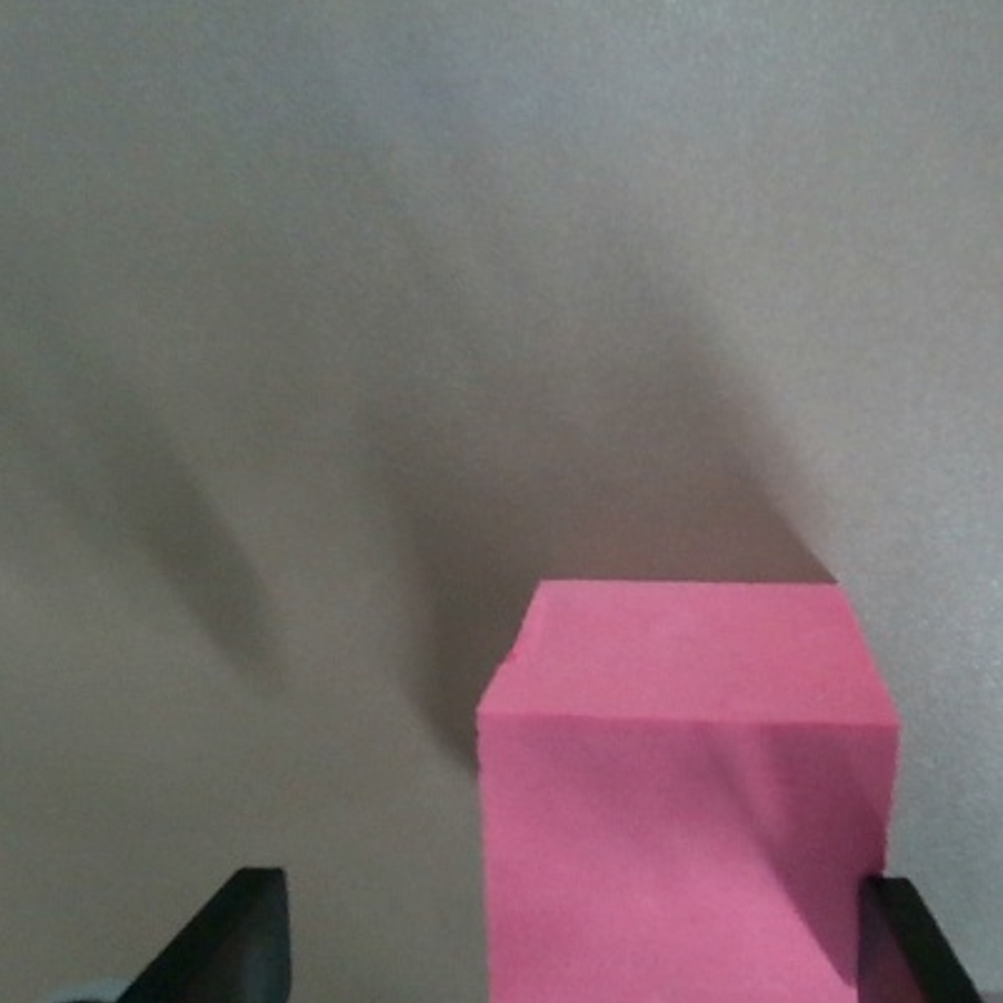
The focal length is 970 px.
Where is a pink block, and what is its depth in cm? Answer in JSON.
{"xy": [686, 739], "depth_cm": 13.7}
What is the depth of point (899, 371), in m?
0.18
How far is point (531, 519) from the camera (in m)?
0.19
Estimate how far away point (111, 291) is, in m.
0.18
